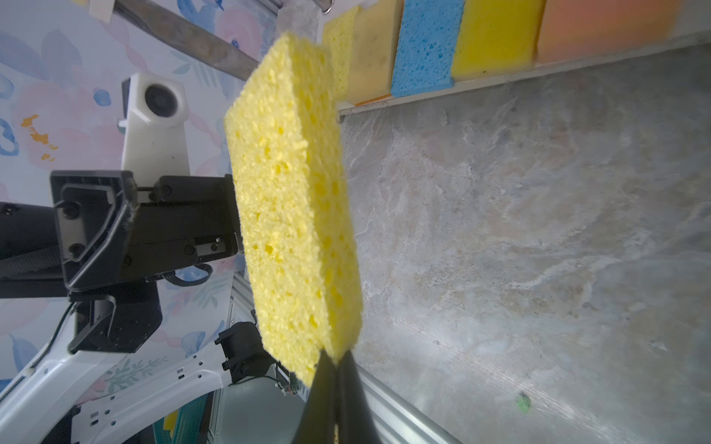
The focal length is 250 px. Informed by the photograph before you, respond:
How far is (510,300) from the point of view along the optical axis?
282mm

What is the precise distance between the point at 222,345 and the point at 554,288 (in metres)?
0.49

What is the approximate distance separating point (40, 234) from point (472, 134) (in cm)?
43.7

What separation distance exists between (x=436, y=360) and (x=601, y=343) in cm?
16.7

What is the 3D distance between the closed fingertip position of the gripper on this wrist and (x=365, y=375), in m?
0.02

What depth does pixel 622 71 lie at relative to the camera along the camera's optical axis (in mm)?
233

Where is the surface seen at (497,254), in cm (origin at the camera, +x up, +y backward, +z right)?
(-3.6, -29.3, 19.0)

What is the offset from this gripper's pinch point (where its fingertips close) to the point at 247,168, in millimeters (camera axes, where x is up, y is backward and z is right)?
(73, -17, -39)

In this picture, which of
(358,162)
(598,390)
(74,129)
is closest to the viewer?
(598,390)

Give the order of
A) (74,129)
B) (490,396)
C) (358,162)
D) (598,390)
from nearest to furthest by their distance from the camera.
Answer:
(598,390) < (490,396) < (358,162) < (74,129)

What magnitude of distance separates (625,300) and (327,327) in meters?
0.30

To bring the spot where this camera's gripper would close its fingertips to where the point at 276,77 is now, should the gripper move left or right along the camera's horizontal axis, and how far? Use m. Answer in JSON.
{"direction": "left", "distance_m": 0.019}

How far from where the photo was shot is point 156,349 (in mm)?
651

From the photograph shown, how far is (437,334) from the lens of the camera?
336 mm

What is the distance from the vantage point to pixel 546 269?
26.2 centimetres

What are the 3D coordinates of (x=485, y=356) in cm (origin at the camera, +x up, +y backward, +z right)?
(-14.9, -29.5, 17.7)

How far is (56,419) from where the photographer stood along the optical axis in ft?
0.93

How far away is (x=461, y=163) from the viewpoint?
1.071ft

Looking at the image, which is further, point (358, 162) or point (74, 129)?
point (74, 129)

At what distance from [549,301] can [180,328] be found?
2.637 feet

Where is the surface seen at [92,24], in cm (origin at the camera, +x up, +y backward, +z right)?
(35.9, -47.9, -46.7)

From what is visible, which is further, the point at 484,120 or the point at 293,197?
the point at 484,120

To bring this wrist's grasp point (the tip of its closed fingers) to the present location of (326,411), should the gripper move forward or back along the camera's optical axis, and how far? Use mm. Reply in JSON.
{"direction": "back", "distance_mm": 26}

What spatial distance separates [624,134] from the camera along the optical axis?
9.06 inches

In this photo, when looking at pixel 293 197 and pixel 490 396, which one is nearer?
pixel 293 197

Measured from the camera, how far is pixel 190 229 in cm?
19.8

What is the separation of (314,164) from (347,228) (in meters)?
0.02
